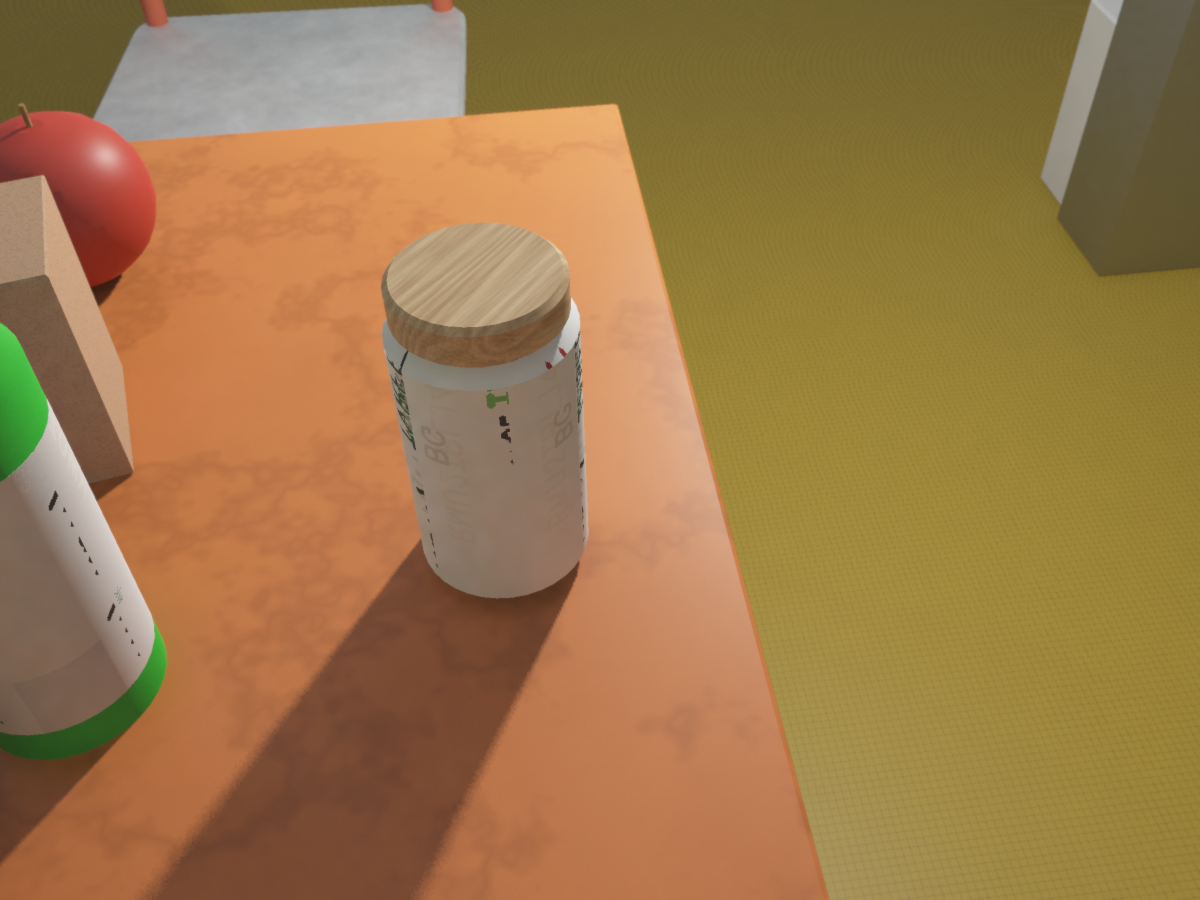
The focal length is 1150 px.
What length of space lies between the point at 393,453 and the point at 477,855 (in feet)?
0.579

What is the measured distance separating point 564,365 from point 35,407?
0.146 m

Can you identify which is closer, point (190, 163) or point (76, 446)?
point (76, 446)

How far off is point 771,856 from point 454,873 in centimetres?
9.4

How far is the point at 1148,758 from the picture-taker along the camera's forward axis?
4.083 feet

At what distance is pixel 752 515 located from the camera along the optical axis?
150.6 cm

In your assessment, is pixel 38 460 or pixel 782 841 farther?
pixel 782 841

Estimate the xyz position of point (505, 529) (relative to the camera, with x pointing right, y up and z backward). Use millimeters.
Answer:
(-31, -26, -378)

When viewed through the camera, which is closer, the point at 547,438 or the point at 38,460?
the point at 38,460

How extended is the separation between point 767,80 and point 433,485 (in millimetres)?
2159

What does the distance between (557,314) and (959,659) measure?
1129 mm

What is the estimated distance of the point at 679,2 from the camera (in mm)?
2623

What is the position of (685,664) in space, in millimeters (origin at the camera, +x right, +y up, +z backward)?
(29, -72, -389)

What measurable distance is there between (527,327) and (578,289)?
0.706ft

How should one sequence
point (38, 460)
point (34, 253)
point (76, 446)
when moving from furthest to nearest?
1. point (76, 446)
2. point (34, 253)
3. point (38, 460)

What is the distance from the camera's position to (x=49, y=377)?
416 millimetres

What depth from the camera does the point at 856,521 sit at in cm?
149.5

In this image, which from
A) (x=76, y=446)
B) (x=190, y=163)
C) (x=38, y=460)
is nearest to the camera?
(x=38, y=460)

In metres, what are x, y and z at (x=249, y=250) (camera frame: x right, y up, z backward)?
(-0.173, 0.098, -0.567)

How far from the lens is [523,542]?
0.384 metres

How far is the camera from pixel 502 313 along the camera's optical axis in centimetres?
32.8

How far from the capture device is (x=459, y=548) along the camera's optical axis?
15.26 inches

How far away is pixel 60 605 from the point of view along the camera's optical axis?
0.330 metres
